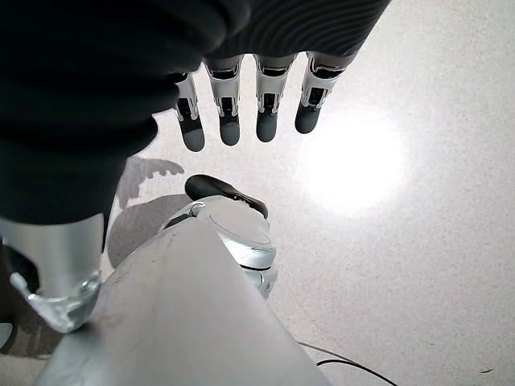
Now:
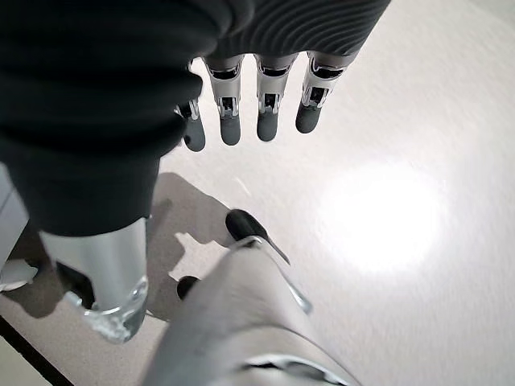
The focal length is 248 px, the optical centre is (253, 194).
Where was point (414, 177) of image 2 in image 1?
[347, 95]
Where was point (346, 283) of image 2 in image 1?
[324, 219]
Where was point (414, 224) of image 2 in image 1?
[364, 139]
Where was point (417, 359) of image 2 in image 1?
[413, 262]
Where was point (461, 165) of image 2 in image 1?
[384, 67]
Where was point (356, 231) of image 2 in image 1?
[314, 166]
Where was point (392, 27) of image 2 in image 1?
out of view
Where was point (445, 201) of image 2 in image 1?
[382, 107]
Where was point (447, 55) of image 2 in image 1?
out of view
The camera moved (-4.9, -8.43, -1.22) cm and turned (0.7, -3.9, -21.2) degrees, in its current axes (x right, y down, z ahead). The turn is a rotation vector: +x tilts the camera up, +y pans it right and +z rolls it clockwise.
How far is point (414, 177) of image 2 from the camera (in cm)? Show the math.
In image 1: (347, 95)
Lens distortion: small
Corrected for the turn = (347, 95) rotated by (-0.7, 3.9, 21.2) degrees = (396, 140)
Shift in y = 140 − 177 = -37 px
Pixels from centre = 140 − 194 = -54 px
Depth = (focal length × move down − pixels from centre × move ahead) ÷ shift = (248 × (-8.43) − (-54) × (-1.22)) ÷ (-37) = (-2090.64 − 65.88) ÷ (-37) = -2156.52 ÷ (-37) = 58.3 cm
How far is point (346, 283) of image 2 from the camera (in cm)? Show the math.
In image 1: (324, 219)
Lens distortion: small
Corrected for the turn = (324, 219) rotated by (-0.7, 3.9, 21.2) degrees = (328, 250)
Shift in y = 250 − 283 = -33 px
Pixels from centre = 250 − 194 = 56 px
Depth = (focal length × move down − pixels from centre × move ahead) ÷ shift = (248 × (-8.43) − 56 × (-1.22)) ÷ (-33) = (-2090.64 − (-68.32)) ÷ (-33) = -2022.32 ÷ (-33) = 61.3 cm
